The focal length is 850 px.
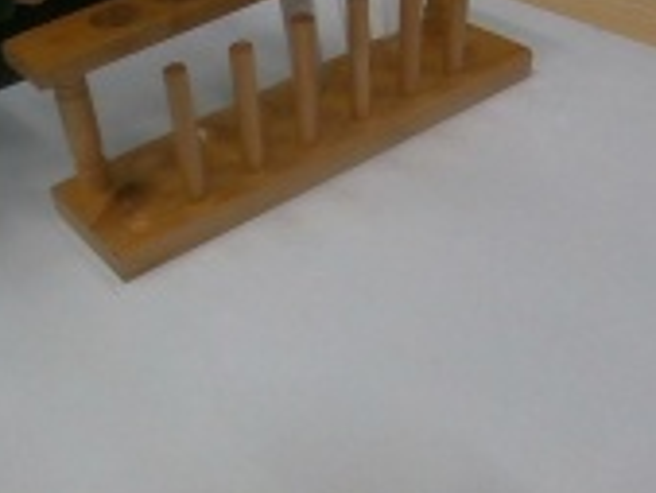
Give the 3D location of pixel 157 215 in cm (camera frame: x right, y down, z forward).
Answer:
(-7.3, -1.3, 35.5)

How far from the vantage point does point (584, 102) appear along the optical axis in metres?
0.431

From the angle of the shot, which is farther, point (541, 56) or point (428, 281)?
point (541, 56)

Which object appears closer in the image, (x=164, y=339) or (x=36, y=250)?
(x=164, y=339)

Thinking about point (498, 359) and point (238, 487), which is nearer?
point (238, 487)

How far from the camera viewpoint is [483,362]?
298 millimetres

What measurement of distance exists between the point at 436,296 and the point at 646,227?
0.092 metres

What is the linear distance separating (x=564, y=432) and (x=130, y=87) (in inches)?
12.43

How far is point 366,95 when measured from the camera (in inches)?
15.53

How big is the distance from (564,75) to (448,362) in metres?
0.214

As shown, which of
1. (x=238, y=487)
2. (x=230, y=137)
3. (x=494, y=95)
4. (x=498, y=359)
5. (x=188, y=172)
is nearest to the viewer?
(x=238, y=487)

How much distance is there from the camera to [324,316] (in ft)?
1.053

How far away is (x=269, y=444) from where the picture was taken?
27.4 centimetres

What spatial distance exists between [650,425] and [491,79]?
21.3cm

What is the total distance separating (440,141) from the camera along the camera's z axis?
412mm

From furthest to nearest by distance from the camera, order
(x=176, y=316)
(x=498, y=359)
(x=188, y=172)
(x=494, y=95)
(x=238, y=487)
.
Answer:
(x=494, y=95)
(x=188, y=172)
(x=176, y=316)
(x=498, y=359)
(x=238, y=487)

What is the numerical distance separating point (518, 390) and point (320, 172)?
0.144 meters

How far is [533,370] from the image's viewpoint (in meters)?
0.294

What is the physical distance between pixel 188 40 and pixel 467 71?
0.176m

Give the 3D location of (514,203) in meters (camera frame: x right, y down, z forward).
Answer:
(0.077, -0.017, 0.370)

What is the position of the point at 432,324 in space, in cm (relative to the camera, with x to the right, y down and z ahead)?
(3.8, 2.9, 31.4)

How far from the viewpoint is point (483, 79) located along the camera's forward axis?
430mm

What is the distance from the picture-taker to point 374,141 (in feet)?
1.311
